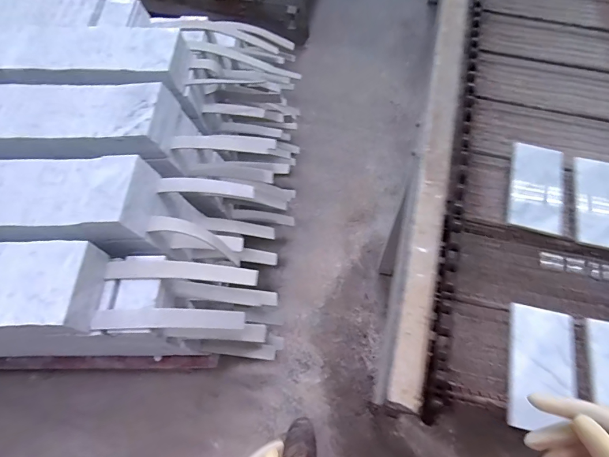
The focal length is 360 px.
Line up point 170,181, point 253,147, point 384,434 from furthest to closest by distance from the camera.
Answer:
point 384,434 → point 253,147 → point 170,181

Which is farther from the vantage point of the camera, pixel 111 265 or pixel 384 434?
pixel 384 434

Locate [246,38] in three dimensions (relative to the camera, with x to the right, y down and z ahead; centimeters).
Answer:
(-19.4, -65.7, 128.8)

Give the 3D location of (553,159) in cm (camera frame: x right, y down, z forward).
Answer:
(42.1, -11.7, 57.5)

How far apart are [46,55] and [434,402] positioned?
45.39 inches

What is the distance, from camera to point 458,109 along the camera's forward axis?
2.131 feet

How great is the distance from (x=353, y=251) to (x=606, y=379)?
97.1 centimetres

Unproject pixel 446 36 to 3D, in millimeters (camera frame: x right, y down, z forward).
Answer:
(307, -413, 753)

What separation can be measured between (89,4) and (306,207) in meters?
0.908

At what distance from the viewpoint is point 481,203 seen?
56.8 centimetres

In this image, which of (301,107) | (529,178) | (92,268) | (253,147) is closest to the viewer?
(529,178)

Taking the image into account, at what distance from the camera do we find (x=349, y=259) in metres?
1.363

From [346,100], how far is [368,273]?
3.144 ft

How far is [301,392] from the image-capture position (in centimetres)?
117.3

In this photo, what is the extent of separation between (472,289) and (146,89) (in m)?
0.824

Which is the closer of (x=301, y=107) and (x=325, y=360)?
(x=325, y=360)

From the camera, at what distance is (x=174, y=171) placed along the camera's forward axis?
928 millimetres

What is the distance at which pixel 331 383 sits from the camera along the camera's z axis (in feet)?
3.901

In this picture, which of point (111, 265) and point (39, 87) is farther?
point (39, 87)

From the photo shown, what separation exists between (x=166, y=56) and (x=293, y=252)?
74.1cm

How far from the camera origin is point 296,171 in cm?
159.1

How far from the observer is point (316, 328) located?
1.263m

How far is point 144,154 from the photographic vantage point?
2.835 ft
